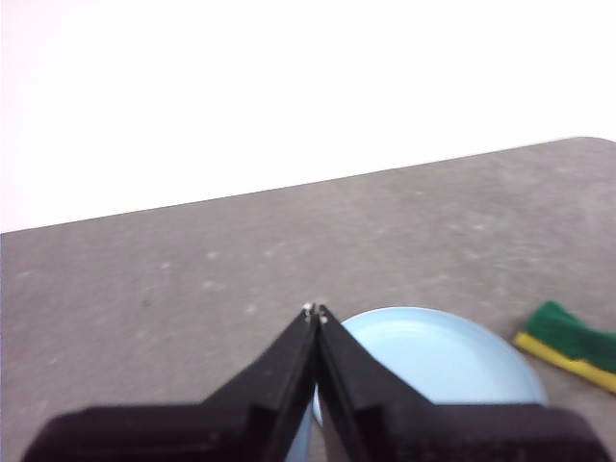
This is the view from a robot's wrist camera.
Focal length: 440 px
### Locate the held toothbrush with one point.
not in the image

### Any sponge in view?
yes

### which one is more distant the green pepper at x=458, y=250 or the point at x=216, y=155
not in this picture

